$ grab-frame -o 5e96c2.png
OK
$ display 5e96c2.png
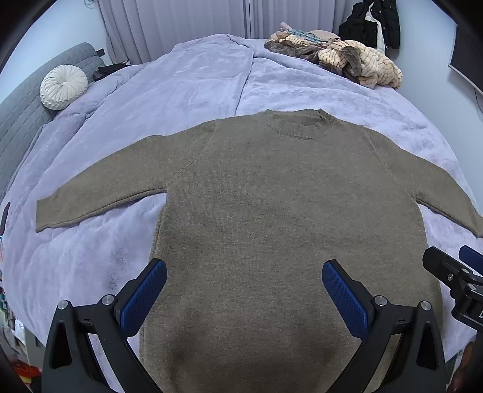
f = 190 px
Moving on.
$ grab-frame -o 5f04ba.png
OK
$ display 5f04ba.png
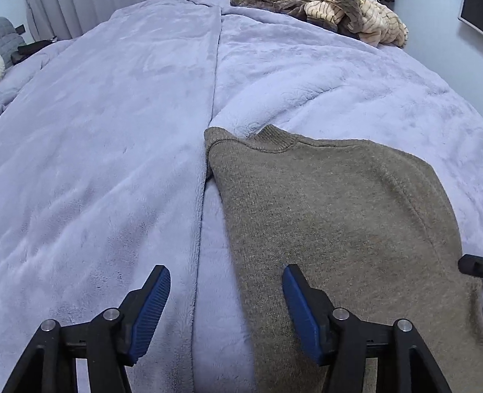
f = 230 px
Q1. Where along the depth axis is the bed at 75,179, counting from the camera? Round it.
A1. The bed at 75,179 sits 8 in from the camera.

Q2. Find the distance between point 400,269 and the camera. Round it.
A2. The z-distance from the camera to point 400,269 is 5 in.

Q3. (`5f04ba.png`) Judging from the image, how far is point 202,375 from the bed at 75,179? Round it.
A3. The bed at 75,179 lies at a distance from point 202,375 of about 9 in.

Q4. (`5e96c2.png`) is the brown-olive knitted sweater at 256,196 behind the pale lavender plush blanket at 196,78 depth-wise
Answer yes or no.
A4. No.

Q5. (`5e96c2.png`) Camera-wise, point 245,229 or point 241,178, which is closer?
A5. Between point 245,229 and point 241,178, the one closer to the camera is point 245,229.

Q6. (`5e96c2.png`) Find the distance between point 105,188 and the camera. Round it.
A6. The depth of point 105,188 is 10 in.

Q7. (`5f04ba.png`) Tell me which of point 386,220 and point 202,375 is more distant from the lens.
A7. For point 386,220 versus point 202,375, the deeper object is point 386,220.

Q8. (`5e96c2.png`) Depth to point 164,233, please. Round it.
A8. Point 164,233 has a depth from the camera of 8 in.

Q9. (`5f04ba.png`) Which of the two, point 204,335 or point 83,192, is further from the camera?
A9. Of point 204,335 and point 83,192, the more remote from the camera is point 83,192.

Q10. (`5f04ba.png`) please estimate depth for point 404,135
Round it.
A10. Along the camera's viewing axis, point 404,135 is 11 in out.

